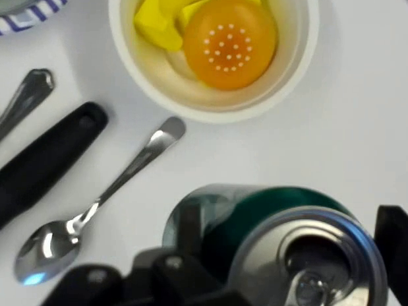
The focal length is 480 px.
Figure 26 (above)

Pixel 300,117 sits 43.1cm from the camera.
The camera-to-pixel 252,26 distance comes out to 36.1cm.
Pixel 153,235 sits 40.1cm from the camera.
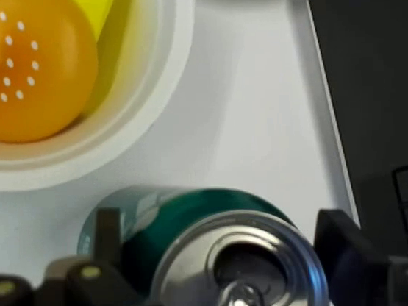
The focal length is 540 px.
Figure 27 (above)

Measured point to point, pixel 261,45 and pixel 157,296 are 19.8cm apart.
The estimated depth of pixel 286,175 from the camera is 31.3cm.
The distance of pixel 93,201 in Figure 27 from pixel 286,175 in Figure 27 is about 11.2cm.
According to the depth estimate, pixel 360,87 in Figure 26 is 44.4cm from the camera.
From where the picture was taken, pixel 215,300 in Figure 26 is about 9.8cm away.
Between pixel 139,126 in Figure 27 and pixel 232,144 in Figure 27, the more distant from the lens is pixel 232,144 in Figure 27.
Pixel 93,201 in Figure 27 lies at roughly 26.8cm from the camera.
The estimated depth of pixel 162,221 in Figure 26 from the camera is 40.2cm.
